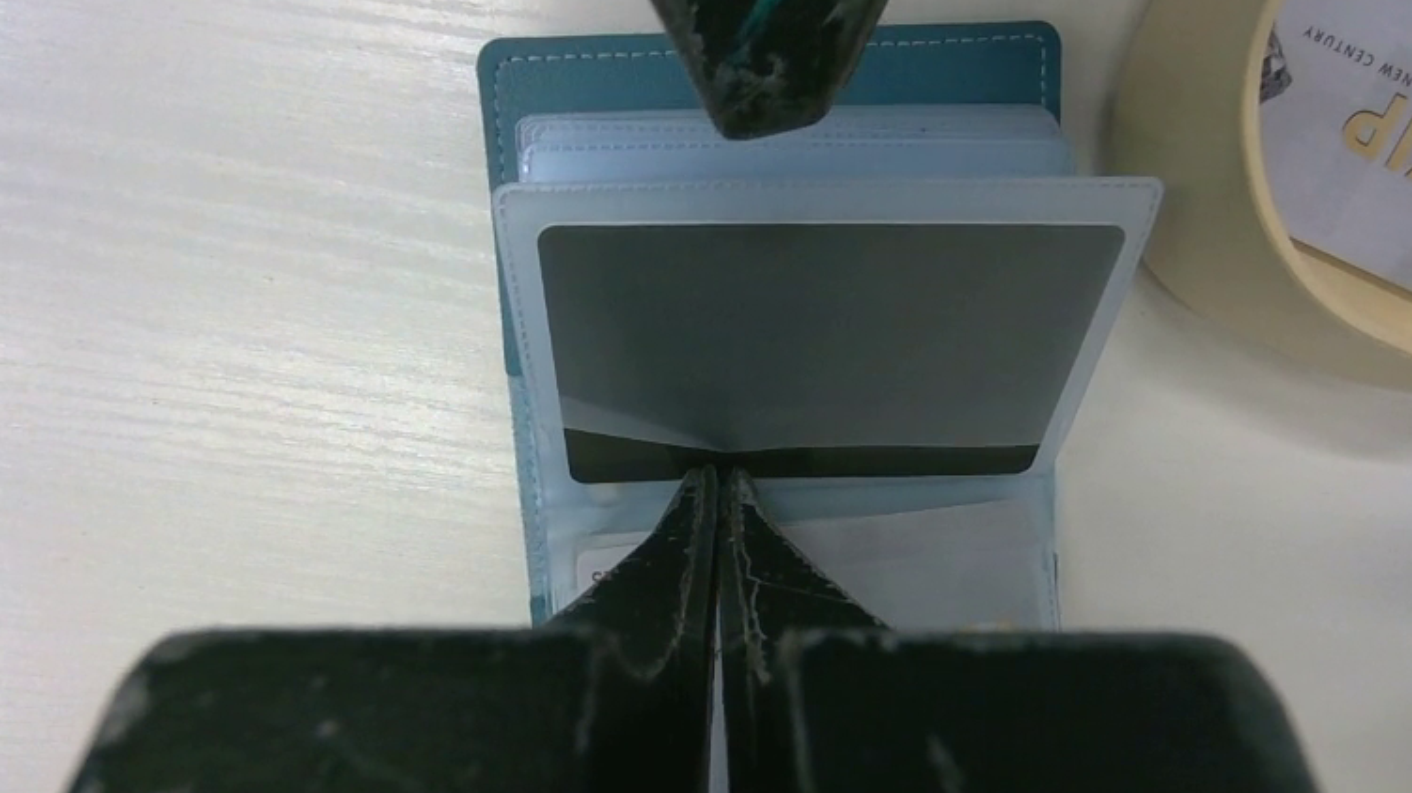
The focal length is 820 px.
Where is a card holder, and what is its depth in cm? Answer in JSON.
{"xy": [809, 305], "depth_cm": 12.6}
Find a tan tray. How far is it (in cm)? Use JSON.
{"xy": [1296, 299], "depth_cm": 12.2}
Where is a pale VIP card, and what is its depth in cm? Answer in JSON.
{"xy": [1396, 55], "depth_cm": 14.6}
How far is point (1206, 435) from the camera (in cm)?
16.4
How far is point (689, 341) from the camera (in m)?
0.130
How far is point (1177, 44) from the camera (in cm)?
13.1
